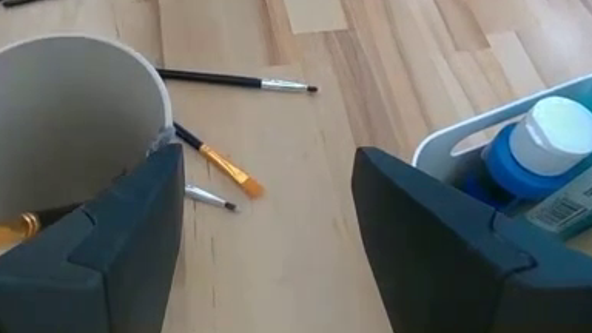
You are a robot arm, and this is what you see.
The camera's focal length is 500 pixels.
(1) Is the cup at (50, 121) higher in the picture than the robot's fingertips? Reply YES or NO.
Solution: YES.
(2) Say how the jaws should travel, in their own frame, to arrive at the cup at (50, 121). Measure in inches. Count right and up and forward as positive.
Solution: [-4, -1, 4]
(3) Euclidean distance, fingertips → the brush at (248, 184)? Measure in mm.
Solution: 182
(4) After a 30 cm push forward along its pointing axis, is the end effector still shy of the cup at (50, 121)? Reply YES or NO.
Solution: NO.
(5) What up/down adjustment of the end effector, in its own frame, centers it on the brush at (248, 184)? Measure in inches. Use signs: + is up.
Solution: -3
